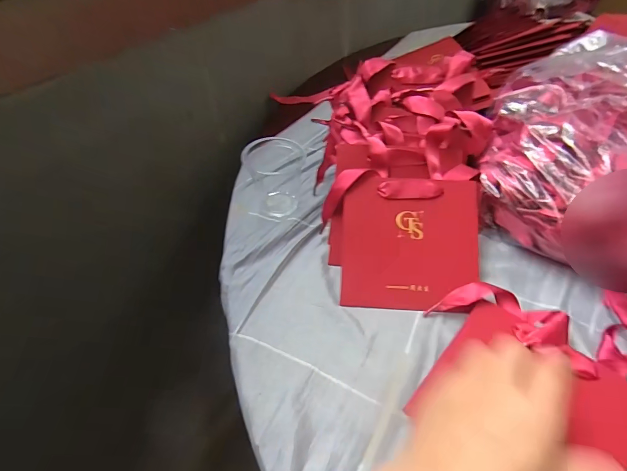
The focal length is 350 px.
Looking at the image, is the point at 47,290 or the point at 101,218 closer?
the point at 47,290

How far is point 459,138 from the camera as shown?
396mm

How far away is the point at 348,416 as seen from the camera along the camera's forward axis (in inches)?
10.90

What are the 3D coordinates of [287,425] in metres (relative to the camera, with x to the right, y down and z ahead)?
(-0.021, 0.151, 0.269)

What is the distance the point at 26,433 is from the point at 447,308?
61.4 cm

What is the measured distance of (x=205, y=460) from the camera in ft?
2.965

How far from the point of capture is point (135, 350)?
0.742 m

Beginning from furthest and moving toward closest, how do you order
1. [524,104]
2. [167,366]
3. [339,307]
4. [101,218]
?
[167,366], [101,218], [524,104], [339,307]

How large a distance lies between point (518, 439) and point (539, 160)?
29.5 cm

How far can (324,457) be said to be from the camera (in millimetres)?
255

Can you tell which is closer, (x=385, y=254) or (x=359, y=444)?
(x=359, y=444)

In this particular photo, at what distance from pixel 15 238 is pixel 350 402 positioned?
1.468ft

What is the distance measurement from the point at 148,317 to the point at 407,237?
646 millimetres

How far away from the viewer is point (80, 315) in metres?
0.596

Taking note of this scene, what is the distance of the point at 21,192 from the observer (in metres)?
0.437

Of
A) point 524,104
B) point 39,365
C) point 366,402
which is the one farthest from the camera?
point 39,365

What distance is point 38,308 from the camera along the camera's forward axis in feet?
1.619

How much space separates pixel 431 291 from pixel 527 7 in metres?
1.501

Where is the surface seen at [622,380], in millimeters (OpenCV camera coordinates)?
(249, 117, 271)

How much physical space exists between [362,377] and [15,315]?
45.1 centimetres

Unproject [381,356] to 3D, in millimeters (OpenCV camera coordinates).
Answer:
(63, 112, 313)

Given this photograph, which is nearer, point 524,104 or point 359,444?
point 359,444

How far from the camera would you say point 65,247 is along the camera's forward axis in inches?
21.53
